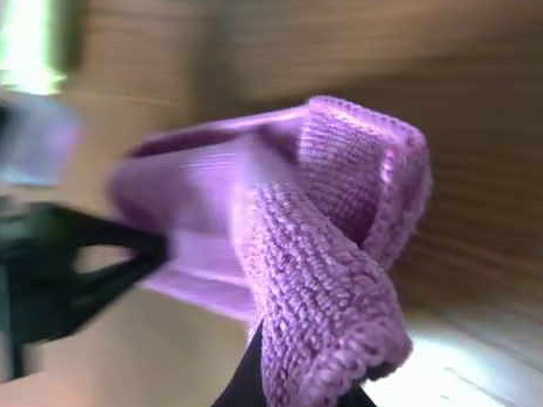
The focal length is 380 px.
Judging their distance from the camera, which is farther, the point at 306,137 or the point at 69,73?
the point at 69,73

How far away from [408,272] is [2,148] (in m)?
0.195

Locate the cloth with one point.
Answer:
(324, 238)

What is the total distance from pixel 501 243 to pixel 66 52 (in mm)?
419

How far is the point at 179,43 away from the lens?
0.273 meters

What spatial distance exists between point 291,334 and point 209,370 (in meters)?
0.208

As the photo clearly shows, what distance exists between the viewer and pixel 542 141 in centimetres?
12.6

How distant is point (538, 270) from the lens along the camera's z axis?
0.127 meters

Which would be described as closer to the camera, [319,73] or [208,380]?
[319,73]

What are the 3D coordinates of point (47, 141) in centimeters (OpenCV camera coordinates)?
(-11.1, -3.1, 19.0)

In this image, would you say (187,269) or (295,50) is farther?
(187,269)

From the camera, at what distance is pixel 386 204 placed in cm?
13.6

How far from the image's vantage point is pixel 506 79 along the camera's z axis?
0.435ft

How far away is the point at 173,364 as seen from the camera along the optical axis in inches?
11.20

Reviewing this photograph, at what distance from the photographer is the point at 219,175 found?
20.2cm

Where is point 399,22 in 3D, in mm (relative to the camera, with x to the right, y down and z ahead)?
(56, -78, 160)

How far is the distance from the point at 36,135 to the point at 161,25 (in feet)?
0.488

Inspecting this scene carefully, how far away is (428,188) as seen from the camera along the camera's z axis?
0.141 meters
